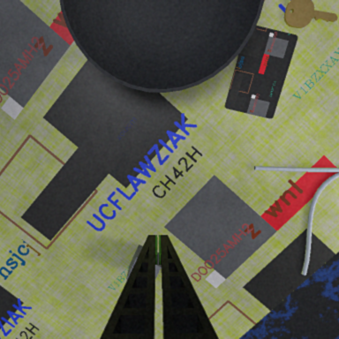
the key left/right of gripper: right
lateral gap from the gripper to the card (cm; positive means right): 10.9
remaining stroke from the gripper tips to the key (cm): 15.5
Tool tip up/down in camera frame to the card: up
